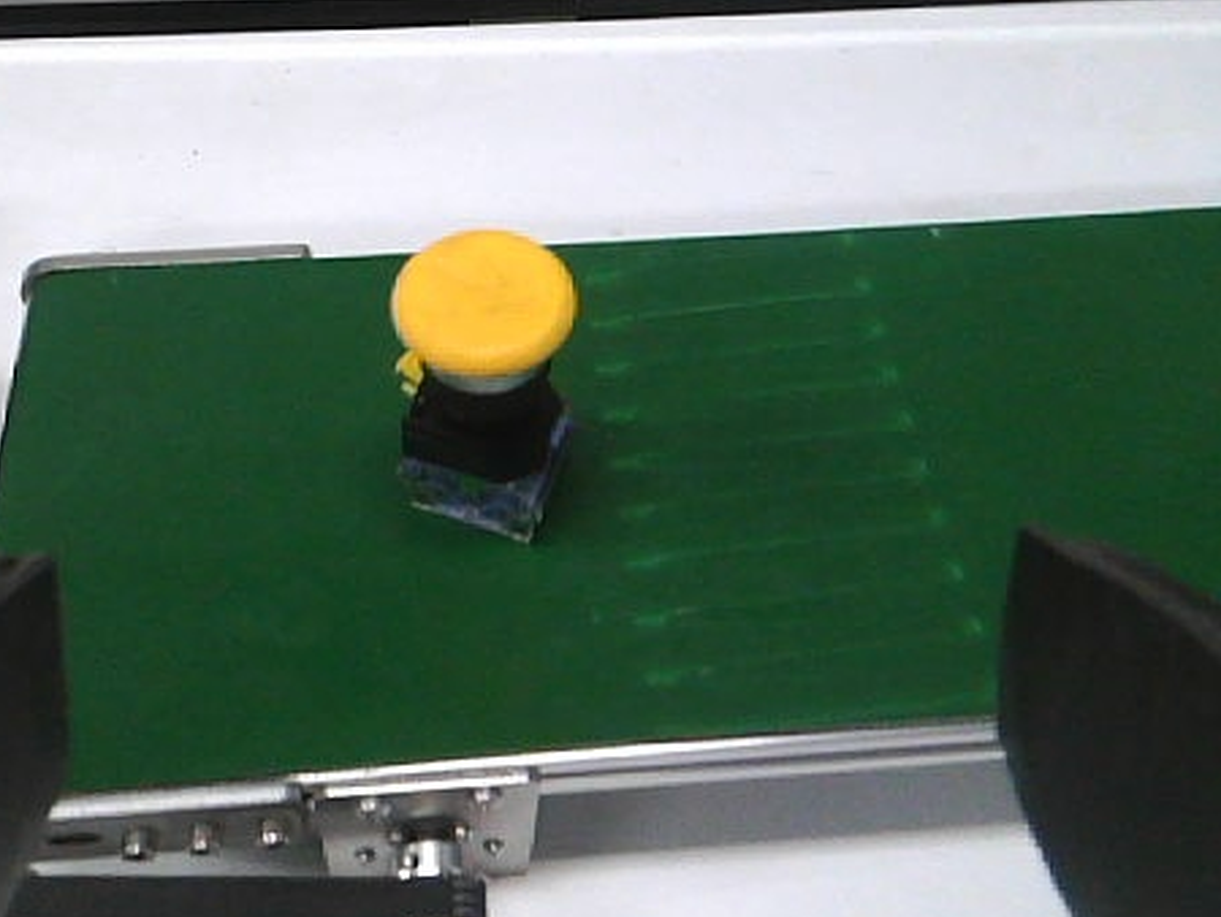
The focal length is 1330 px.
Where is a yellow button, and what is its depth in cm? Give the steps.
Location: (484, 299)
Edges: (392, 303), (576, 303)
Span in pixels = 576 − 392 = 184 px
Real span ≈ 3.8 cm
Distance = focal length × real span ÷ span in pixels = 1330 × 3.8 ÷ 184 = 27.5 cm
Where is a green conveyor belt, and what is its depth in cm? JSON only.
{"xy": [828, 421], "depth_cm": 34.4}
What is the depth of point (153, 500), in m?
0.33
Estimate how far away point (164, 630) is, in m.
0.30
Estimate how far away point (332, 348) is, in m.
0.35
